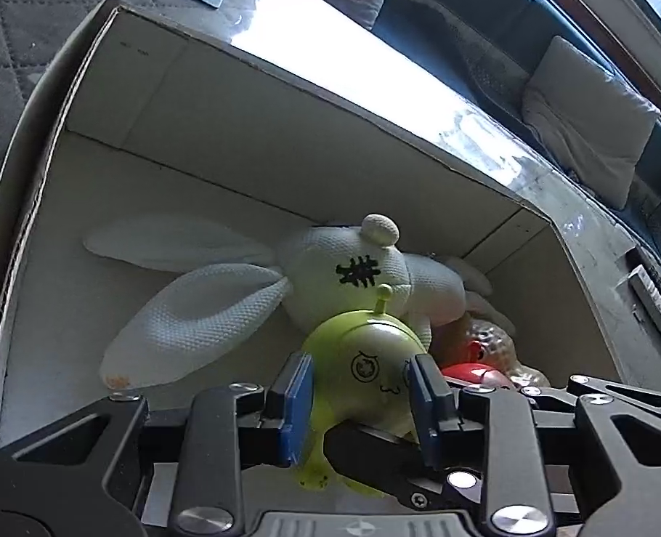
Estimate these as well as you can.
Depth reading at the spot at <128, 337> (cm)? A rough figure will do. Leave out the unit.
16
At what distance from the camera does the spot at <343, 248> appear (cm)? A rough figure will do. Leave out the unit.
20
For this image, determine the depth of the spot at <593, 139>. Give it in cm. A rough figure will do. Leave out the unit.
177
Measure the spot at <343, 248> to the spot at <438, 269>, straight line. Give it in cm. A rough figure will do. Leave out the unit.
6
